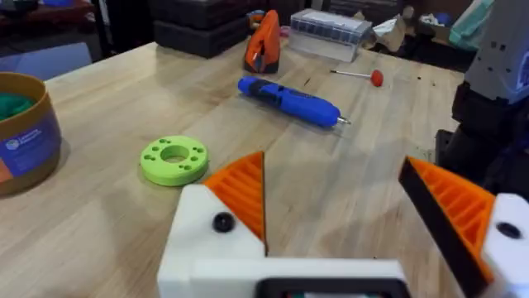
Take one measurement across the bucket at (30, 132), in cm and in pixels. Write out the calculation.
Real span ≈ 13.9 cm
Edges: (30, 76), (30, 186)
Span in pixels = 186 - 76 = 110 px
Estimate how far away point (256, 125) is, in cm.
52.1
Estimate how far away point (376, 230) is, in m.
0.364
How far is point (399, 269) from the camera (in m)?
0.102
